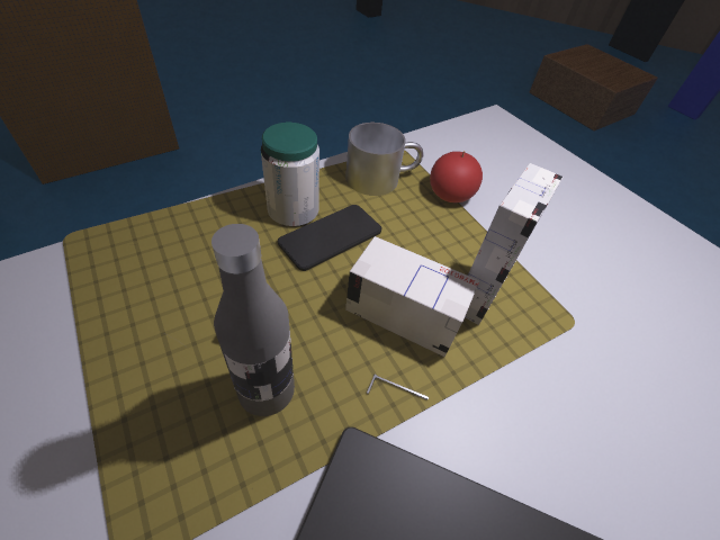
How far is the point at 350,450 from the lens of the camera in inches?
15.77

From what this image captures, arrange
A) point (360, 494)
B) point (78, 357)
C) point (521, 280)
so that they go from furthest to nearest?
point (521, 280), point (78, 357), point (360, 494)

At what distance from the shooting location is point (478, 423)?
443 mm

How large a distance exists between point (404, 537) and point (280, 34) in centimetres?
276.3

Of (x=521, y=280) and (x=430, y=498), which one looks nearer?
(x=430, y=498)

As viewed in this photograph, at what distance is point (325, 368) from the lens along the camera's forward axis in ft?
1.532

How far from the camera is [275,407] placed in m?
0.417

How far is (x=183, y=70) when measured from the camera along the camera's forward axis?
2.114 meters

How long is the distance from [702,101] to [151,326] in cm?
283.1

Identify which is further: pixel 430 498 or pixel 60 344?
pixel 60 344

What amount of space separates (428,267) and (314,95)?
1.839m

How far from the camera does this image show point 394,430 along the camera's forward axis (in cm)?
43.1

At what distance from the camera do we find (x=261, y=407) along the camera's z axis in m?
0.409

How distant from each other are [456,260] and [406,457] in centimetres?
28.9

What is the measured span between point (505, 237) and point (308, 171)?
0.265 metres

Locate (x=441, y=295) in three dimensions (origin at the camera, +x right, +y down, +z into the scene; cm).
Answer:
(8.9, 2.8, 45.0)

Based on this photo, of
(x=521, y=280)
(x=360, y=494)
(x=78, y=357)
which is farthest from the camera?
(x=521, y=280)

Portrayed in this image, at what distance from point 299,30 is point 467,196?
2.421m

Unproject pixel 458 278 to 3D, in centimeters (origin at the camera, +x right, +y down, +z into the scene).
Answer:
(11.2, 1.0, 46.8)

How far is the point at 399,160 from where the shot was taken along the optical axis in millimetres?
640

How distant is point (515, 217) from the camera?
39.6cm

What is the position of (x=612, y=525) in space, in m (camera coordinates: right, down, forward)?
(0.239, 0.242, 0.390)

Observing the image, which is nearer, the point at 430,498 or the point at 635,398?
the point at 430,498
